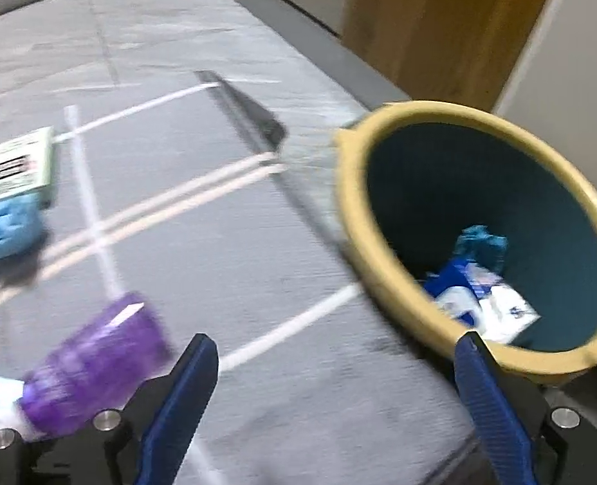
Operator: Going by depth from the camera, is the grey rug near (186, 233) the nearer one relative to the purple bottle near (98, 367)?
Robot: No.
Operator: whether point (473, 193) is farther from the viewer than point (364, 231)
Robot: Yes.
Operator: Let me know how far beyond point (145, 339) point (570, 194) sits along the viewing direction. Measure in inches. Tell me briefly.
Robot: The front-to-back separation from point (145, 339) back to point (570, 194) is 4.7 in.
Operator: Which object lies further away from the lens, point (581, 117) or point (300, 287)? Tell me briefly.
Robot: Of point (581, 117) and point (300, 287), the one with the larger depth is point (581, 117).
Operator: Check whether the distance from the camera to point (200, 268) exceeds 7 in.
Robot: Yes.
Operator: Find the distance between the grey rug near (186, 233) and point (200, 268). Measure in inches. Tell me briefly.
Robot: Point (200, 268) lies at a distance from the grey rug near (186, 233) of about 1.1 in.
